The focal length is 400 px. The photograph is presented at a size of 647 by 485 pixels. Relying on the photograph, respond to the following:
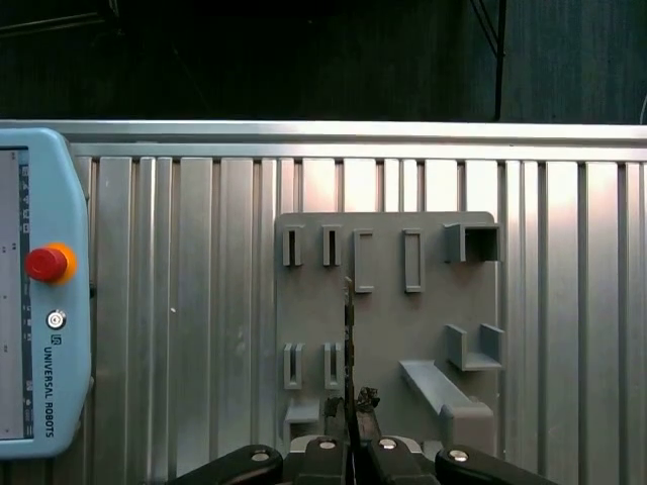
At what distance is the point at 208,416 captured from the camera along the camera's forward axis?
1.255 feet

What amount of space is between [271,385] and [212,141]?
243mm

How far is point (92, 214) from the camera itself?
15.24 inches

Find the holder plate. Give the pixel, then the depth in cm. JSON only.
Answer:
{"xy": [389, 304], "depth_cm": 37.8}

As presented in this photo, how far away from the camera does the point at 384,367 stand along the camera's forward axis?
378mm

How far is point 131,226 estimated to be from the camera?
0.388 meters

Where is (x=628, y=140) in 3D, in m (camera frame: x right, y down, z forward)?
(0.301, -0.105, 0.389)

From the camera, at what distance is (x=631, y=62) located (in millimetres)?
1224

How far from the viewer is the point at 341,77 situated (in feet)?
3.949

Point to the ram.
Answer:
[349, 334]

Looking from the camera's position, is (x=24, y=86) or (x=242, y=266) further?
(x=24, y=86)

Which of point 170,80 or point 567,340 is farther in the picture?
point 170,80

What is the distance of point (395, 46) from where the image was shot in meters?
1.210

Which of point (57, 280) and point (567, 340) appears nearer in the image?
point (57, 280)

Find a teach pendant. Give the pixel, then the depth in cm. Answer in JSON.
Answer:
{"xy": [35, 323], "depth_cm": 35.0}

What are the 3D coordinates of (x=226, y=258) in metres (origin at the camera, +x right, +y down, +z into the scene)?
(-0.091, 0.010, 0.385)

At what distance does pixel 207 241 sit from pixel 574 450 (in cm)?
40.6

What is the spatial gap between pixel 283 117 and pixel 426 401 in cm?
105.6

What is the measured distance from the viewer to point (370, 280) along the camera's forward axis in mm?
370

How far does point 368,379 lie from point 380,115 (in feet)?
3.216
